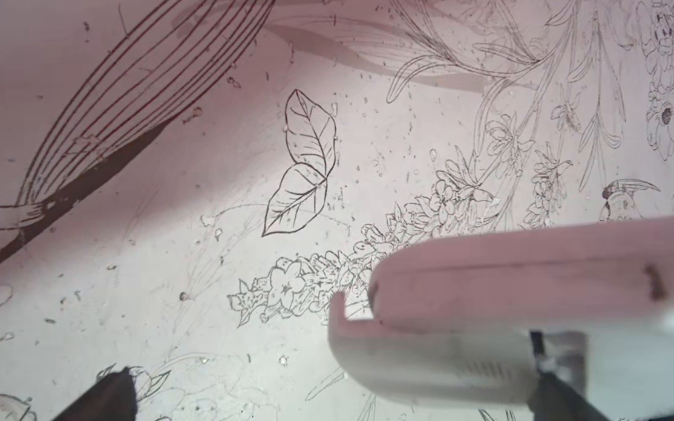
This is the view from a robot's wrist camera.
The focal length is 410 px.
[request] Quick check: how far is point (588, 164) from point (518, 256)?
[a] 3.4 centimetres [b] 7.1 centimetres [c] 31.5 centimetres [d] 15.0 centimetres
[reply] [c]
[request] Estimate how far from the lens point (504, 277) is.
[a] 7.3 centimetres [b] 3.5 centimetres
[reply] [a]
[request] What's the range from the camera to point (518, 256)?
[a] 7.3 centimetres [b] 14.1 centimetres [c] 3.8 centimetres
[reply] [a]
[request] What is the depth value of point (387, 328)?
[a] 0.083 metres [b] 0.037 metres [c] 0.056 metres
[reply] [a]
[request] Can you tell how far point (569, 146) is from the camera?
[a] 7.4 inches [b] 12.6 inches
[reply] [b]
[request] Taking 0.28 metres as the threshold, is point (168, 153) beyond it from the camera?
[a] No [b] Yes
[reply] [a]
